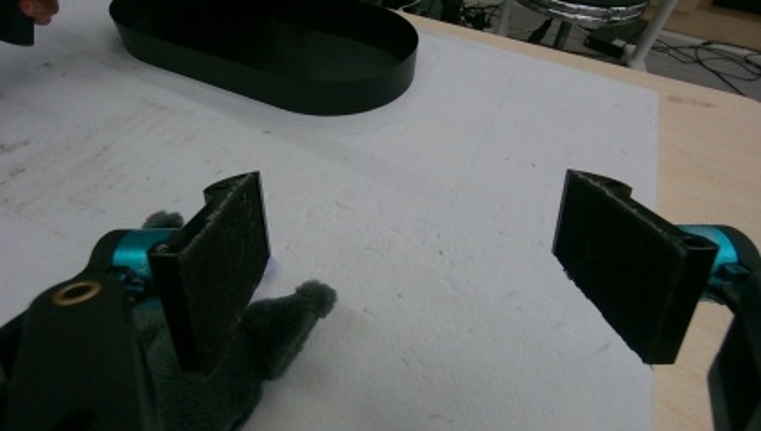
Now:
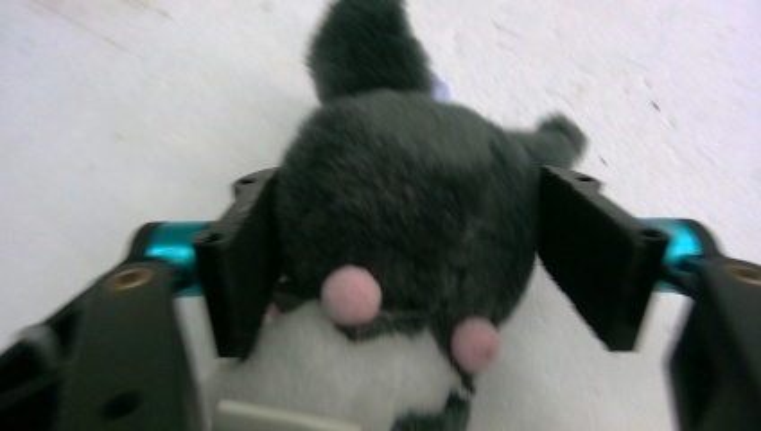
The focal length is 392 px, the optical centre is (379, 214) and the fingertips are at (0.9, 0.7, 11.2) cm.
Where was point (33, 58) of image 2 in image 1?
out of view
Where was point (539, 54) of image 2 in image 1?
[364, 221]
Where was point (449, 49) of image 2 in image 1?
[302, 222]
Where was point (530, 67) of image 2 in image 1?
[356, 231]
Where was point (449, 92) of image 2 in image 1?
[296, 254]
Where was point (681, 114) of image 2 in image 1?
[458, 256]
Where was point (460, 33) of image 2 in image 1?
[311, 210]
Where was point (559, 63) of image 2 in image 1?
[377, 227]
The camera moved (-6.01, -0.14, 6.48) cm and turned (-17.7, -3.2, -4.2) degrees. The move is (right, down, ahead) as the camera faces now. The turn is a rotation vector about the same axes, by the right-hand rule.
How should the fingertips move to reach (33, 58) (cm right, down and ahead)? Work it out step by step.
In image 1: out of view, so can't triangulate
Depth: about 15.2 cm
Right of the camera: about -13.6 cm
Down from the camera: about -6.1 cm
Offset = (right, down, depth) - fingertips = (-13.6, -6.1, 15.2) - (0.9, 0.7, 11.2) = (-14.5, -6.8, 4.0) cm
If I closed now, would that point be between the fingertips? no
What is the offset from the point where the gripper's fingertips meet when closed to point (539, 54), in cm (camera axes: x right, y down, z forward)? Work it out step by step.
In image 1: (364, 221)
Lens distortion: small
Corrected for the turn = (364, 221) rotated by (17.7, 3.2, 4.2) degrees = (390, 96)
Parallax in x = 390 - 539 = -149 px
Pixels from centre = 390 - 379 = 11 px
Depth = (focal length * move right - pixels from centre * move ahead) / parallax = (392 * (-6.01) - 11 * 6.48) / (-149) = (-2355.92 - 71.28) / (-149) = -2427.2 / (-149) = 16.3 cm
Right of the camera = (x - centre x) * depth / focal length = (539 - 379) * 16.3 / 392 = 6.7 cm
Down from the camera = (y - centre y) * depth / focal length = (54 - 214) * 16.3 / 392 = -6.7 cm
Offset = (right, down, depth) - fingertips = (6.7, -6.7, 16.3) - (0.9, 0.7, 11.2) = (5.8, -7.4, 5.1) cm
If I closed now, would that point be between the fingertips? no
